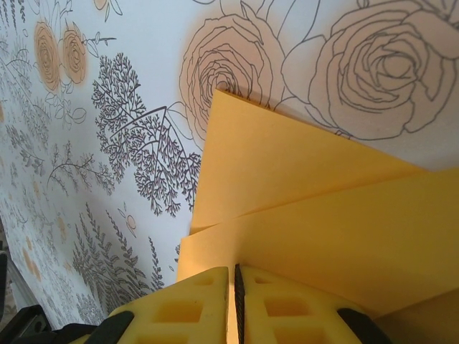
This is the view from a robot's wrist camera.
How far is the paper at <267, 159> laterally from where the fingertips are in mm? Use signs: + is right.
=> +8
Which direction along the image's vertical axis must the gripper shift to point at the paper at <267, 159>?
=> up
depth of the paper at <267, 159>
Measure in mm.
=> 75
